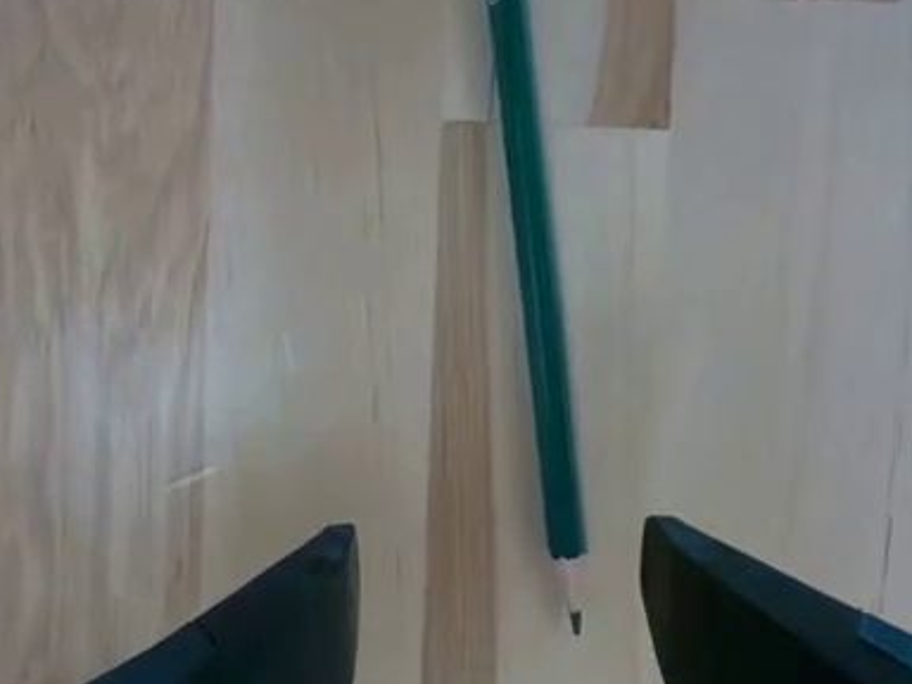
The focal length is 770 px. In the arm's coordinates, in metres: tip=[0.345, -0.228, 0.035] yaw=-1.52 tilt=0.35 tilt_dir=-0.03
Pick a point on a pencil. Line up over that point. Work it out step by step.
Pencil: pixel (573, 521)
Where the gripper would land: (472, 522)
Gap right in the picture ≈ 0.020 m
Gap up in the picture ≈ 0.001 m
Picture right, in the arm's axes = (cos(yaw), sin(yaw)) = (cos(-1.52), sin(-1.52)) = (0.051, -0.999)
Picture up, in the arm's axes = (-sin(yaw), cos(yaw)) = (0.999, 0.051)
Move = gap right · picture right + gap up · picture up = 0.020 · (0.051, -0.999) + 0.001 · (0.999, 0.051) = (0.002, -0.020) m
Goal = tip + move = (0.345, -0.228) + (0.002, -0.020) = (0.347, -0.248) m
Length of the move = √(0.002² + (-0.020)²) = 0.02010 m
Lined up before the move (within 0.02 m)? 0.02010 ≥ 0.02, so no
